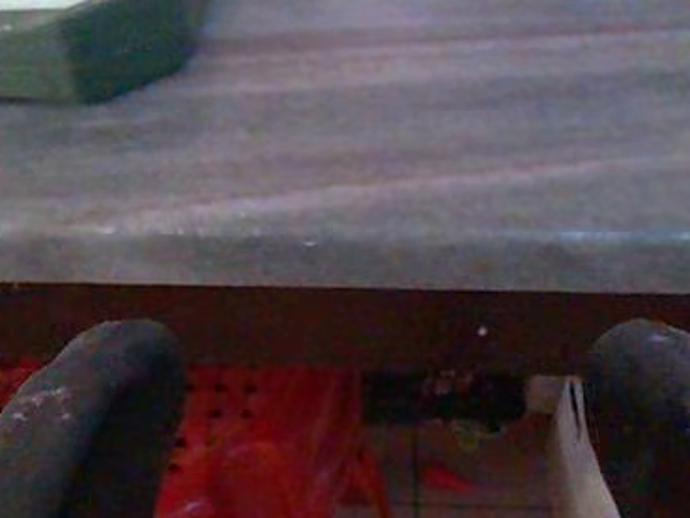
<question>depth check: point [105, 264] vs point [507, 399], which is farther</question>
<answer>point [507, 399]</answer>
<question>I need to know which of point [0, 172] and point [616, 367] is farther from the camera.</question>
<answer>point [0, 172]</answer>
<question>Determine whether point [488, 434] is located at a distance greater than 2000 millimeters from the camera. (Y/N)</question>
<answer>N</answer>
<question>Now find how far point [488, 434] is from point [616, 367]. Use mm. Digits only.</question>
<answer>932</answer>
<question>How far back from the lens is point [126, 395] in mm? Digits only.</question>
<answer>81</answer>
<question>What's the z-distance of point [618, 259] from the camera in mm? Digits only.</question>
<answer>155</answer>
